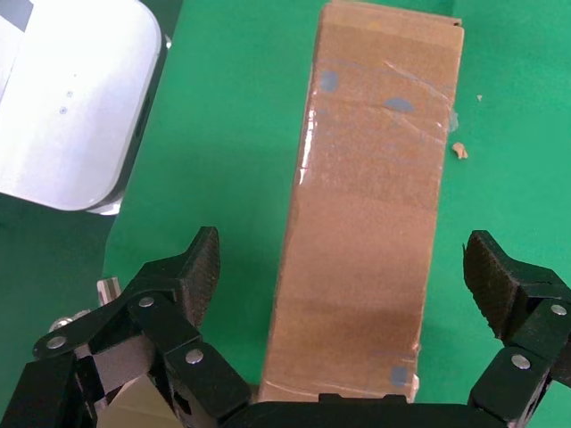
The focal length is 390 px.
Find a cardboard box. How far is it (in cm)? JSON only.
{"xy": [360, 227], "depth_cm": 14.7}
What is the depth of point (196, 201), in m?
0.387
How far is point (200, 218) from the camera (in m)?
0.386
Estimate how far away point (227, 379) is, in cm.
7.6
